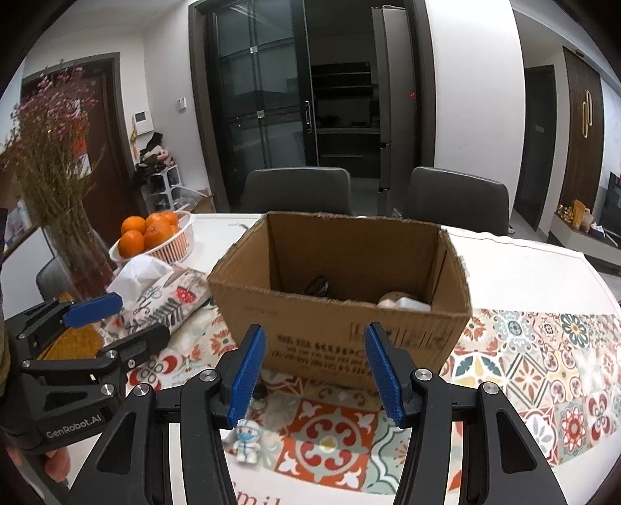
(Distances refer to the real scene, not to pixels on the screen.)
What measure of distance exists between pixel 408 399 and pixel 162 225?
553 mm

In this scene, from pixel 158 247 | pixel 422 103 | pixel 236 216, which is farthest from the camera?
pixel 422 103

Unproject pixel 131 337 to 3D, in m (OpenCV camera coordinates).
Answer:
(-0.106, 0.041, 0.105)

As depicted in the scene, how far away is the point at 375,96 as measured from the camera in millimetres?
2579

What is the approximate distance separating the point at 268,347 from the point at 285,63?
5.260ft

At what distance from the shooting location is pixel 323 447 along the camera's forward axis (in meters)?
0.202

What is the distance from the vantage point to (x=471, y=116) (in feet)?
2.946

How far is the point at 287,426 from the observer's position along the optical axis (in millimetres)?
224

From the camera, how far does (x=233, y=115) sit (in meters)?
1.380

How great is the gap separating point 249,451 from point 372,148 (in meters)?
3.349

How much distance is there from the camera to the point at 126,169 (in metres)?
1.341

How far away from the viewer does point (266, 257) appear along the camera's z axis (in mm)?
323

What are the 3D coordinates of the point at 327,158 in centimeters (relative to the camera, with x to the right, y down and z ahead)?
(19.2, -154.0, 312.7)

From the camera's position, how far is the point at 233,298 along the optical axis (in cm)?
20.6

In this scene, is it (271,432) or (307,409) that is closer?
(271,432)

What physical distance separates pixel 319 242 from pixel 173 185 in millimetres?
1807

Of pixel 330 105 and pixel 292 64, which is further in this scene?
pixel 330 105
